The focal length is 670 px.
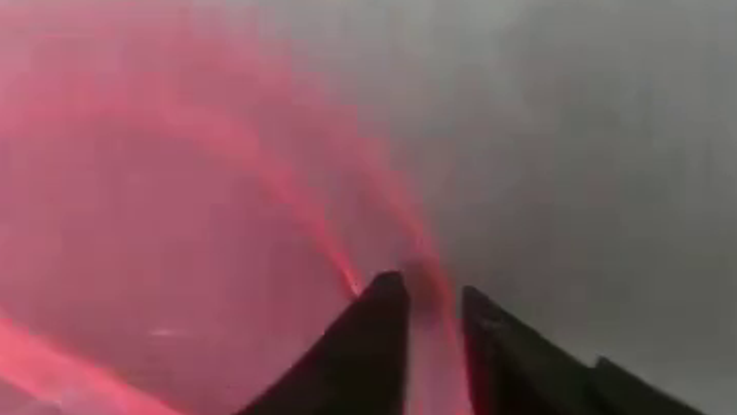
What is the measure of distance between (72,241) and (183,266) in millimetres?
25

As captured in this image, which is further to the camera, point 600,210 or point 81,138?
point 81,138

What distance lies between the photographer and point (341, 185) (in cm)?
11.2

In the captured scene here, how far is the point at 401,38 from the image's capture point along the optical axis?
0.10m

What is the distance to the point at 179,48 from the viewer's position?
0.382 feet

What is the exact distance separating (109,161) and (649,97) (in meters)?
0.09

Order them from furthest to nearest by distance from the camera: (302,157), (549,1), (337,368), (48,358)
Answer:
(48,358), (302,157), (549,1), (337,368)

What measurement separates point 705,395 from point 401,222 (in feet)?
0.17

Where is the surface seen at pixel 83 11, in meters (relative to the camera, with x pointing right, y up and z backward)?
(-0.053, 0.036, -0.120)

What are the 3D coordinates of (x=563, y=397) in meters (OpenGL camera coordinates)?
(0.019, -0.019, -0.066)

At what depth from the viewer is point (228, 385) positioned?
0.13 m

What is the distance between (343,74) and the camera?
0.351 ft

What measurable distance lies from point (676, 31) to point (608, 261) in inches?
1.27

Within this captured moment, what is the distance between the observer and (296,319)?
12.0cm

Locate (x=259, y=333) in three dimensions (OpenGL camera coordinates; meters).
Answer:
(-0.020, -0.023, -0.123)

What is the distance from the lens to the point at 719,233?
0.09 m

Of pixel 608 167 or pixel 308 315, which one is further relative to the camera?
pixel 308 315

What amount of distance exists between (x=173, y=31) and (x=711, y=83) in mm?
86

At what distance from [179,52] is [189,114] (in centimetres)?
1.1

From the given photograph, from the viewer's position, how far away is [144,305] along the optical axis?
12.9cm

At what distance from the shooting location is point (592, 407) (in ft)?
0.21

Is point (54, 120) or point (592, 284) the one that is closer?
point (592, 284)

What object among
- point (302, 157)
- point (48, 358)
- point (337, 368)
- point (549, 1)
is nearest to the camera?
point (337, 368)
